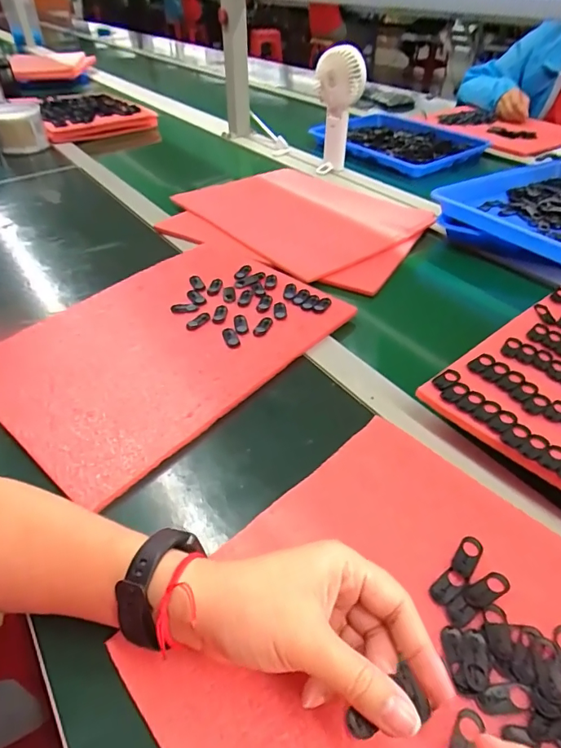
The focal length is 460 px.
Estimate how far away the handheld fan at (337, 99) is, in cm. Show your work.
Opposite edges: (341, 44), (341, 170)
True size ≈ 23.7 cm
Size in the image = 170 − 44 = 126 px
Depth = focal length × true size / size in the image = 460 × 23.7 / 126 = 86.5 cm
